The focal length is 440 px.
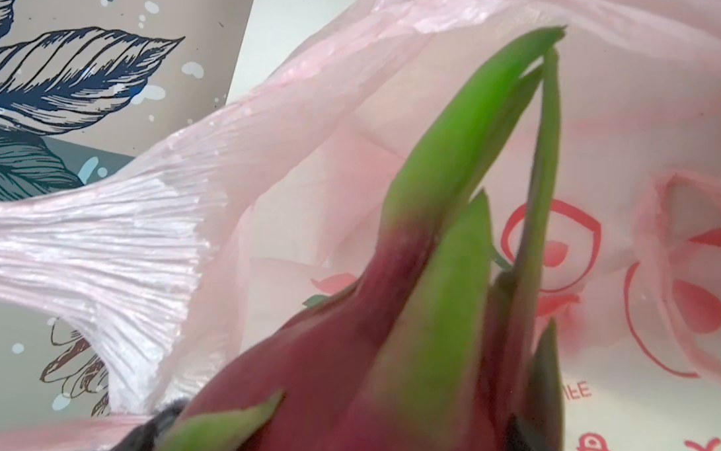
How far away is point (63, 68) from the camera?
424 mm

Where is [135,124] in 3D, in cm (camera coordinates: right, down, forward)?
(-25.9, -10.9, 48.8)

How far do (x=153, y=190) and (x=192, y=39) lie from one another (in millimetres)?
461

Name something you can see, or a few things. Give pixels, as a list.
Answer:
- bag [694,6]

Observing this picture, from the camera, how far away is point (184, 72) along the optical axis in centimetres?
51.2

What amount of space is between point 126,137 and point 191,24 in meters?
0.147

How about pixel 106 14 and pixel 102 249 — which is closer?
pixel 102 249

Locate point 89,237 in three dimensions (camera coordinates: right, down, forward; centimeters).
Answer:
(-7.6, 0.3, 12.0)

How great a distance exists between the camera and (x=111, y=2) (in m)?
0.438

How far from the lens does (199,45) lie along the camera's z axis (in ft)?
1.695

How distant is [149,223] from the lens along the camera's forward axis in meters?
0.121

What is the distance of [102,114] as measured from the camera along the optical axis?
0.460m

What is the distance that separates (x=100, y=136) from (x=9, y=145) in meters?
0.083

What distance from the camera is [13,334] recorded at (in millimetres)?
455

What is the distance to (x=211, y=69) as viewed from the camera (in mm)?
535

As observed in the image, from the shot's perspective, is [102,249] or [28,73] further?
[28,73]
